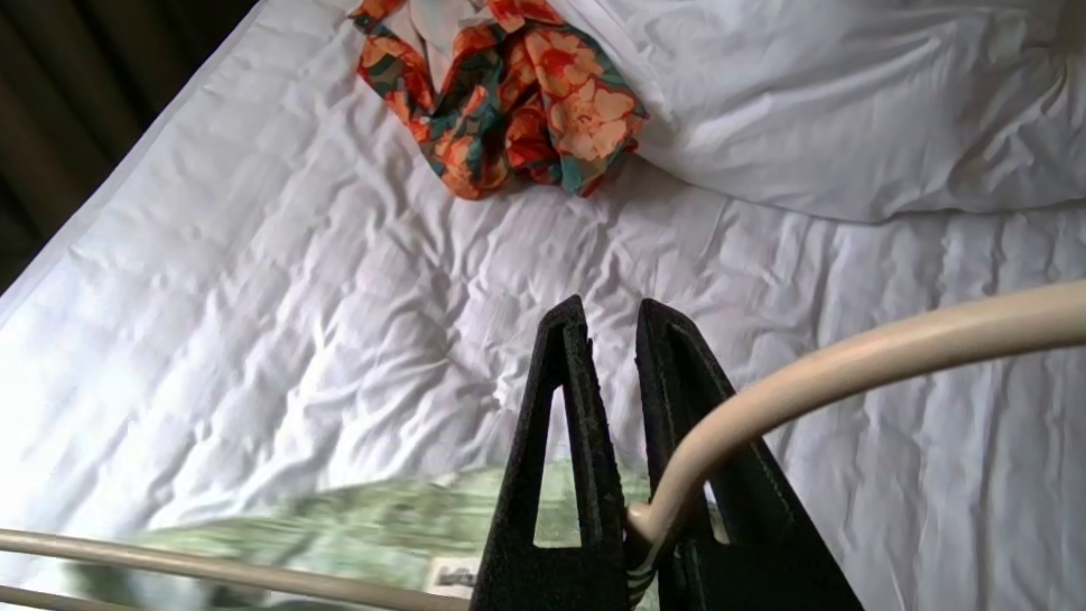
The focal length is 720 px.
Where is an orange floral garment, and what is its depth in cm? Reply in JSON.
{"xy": [536, 113], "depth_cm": 79.9}
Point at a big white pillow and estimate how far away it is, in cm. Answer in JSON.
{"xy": [874, 80], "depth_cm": 74.1}
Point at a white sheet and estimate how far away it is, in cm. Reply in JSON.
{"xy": [251, 345], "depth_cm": 74.4}
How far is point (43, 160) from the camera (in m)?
1.33
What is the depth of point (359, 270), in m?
0.79
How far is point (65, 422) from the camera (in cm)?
69.1
